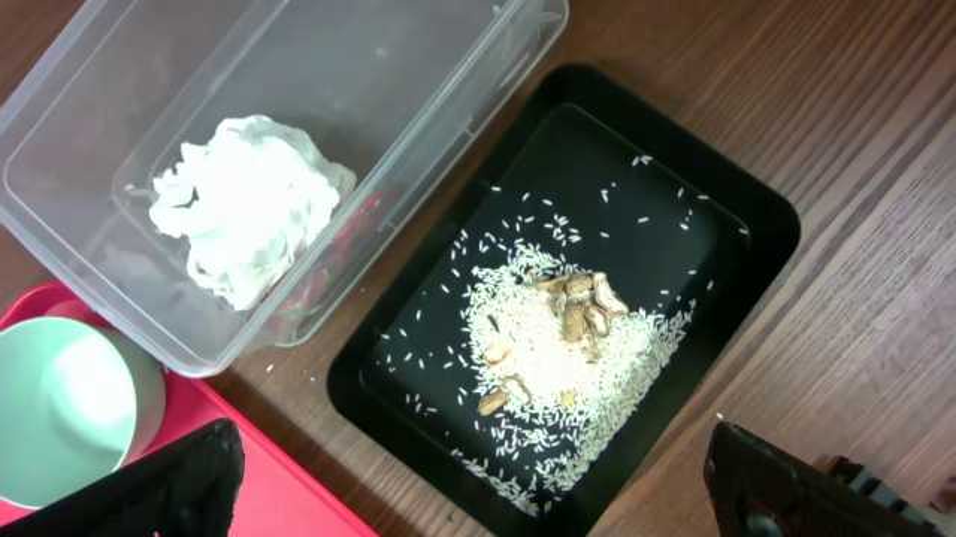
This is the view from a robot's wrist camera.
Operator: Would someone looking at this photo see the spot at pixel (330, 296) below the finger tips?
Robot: No.
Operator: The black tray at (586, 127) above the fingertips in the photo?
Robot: Yes.
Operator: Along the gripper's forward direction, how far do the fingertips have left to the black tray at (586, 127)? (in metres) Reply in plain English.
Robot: The black tray is 0.276 m ahead.
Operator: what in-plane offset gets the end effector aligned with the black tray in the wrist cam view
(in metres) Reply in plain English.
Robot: Move the gripper 0.077 m to the right and 0.020 m up.
